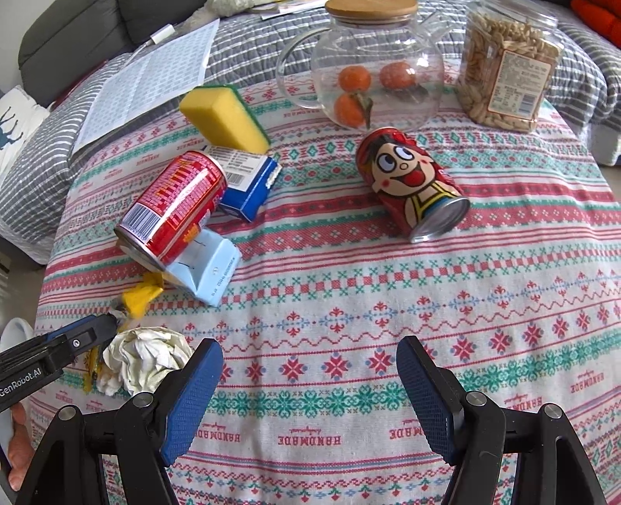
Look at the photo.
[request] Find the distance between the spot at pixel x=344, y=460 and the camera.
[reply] approximately 5.9 in
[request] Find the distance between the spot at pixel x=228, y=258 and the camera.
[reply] approximately 8.4 in
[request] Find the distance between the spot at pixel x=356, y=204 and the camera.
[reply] approximately 9.0 in
